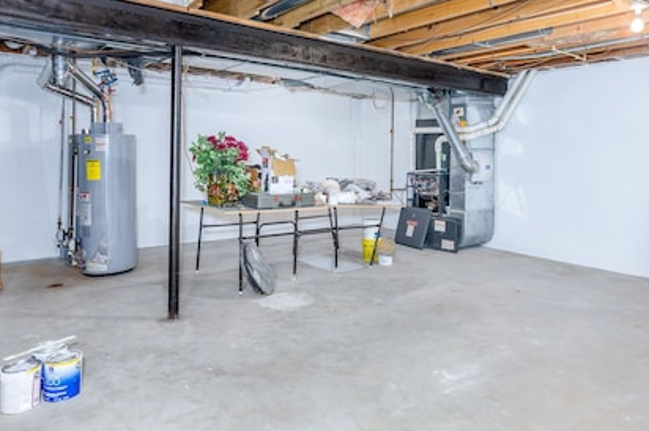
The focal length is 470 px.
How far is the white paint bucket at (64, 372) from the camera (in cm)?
231.8
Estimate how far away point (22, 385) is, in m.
2.20
